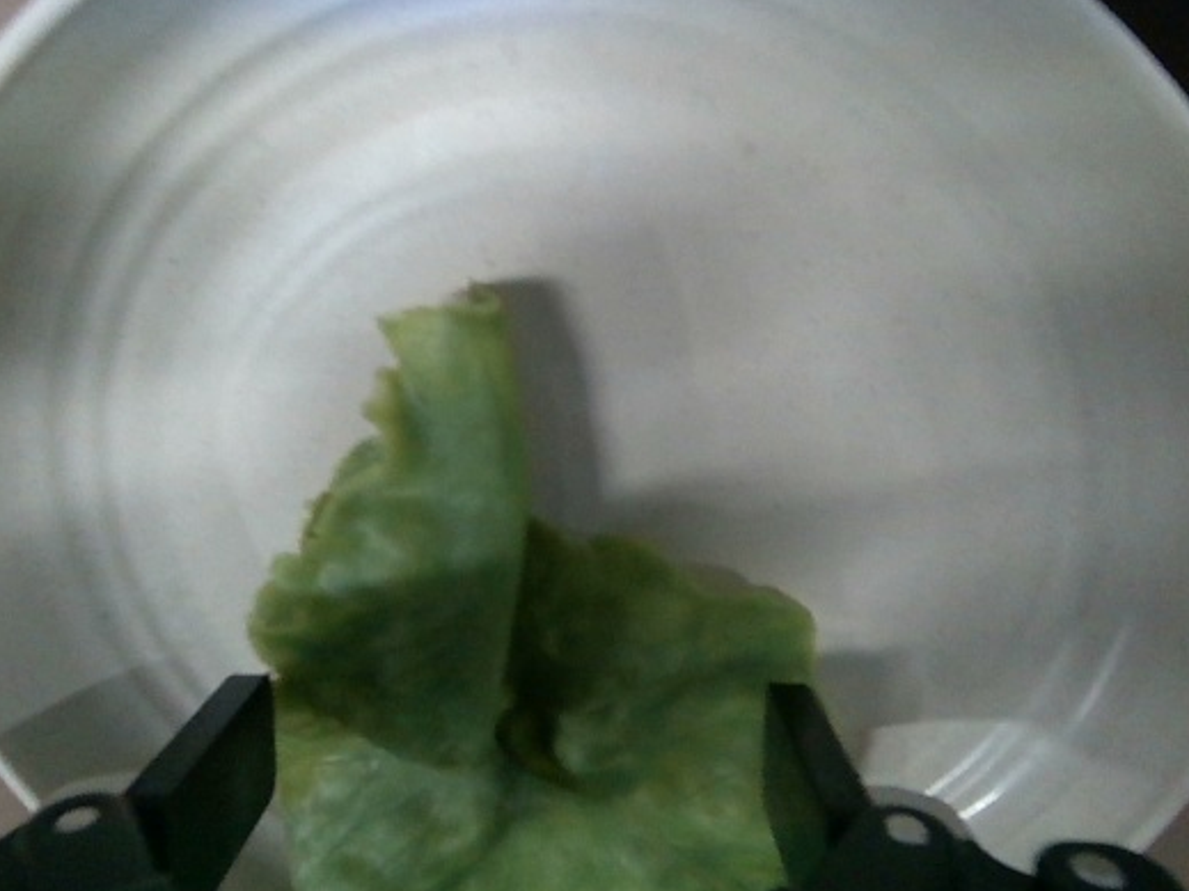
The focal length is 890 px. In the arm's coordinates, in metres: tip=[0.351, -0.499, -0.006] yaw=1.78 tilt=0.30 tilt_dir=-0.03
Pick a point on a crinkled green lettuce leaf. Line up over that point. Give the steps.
Crinkled green lettuce leaf: at (521, 683)
Spot straight below the gripper: (519, 730)
Error right in the picture ≈ 0.003 m
Error up in the picture ≈ 0.023 m
Picture right, in the arm's axes = (cos(yaw), sin(yaw)) = (cos(1.78), sin(1.78)) = (-0.208, 0.978)
Picture up, in the arm's axes = (-sin(yaw), cos(yaw)) = (-0.978, -0.208)
Move = error right × picture right + error up × picture up = 0.003 × (-0.208, 0.978) + 0.023 × (-0.978, -0.208) = (-0.023, -0.002) m
Target = tip + move = (0.351, -0.499) + (-0.023, -0.002) = (0.328, -0.501) m
Distance to move = √((-0.023)² + (-0.002)²) = 0.023 m
Lined up before the move (within 0.02 m)? 0.023 ≥ 0.02, so no
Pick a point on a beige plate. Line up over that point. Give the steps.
Beige plate: at (867, 292)
Spot straight below the gripper: (519, 730)
Error right in the picture ≈ 0.053 m
Error up in the picture ≈ 0.085 m
Picture right, in the arm's axes = (cos(yaw), sin(yaw)) = (cos(1.78), sin(1.78)) = (-0.208, 0.978)
Picture up, in the arm's axes = (-sin(yaw), cos(yaw)) = (-0.978, -0.208)
Move = error right × picture right + error up × picture up = 0.053 × (-0.208, 0.978) + 0.085 × (-0.978, -0.208) = (-0.094, 0.034) m
Target = tip + move = (0.351, -0.499) + (-0.094, 0.034) = (0.257, -0.465) m
Distance to move = √((-0.094)² + 0.034²) = 0.100 m
Lined up before the move (within 0.02 m)? 0.100 ≥ 0.02, so no
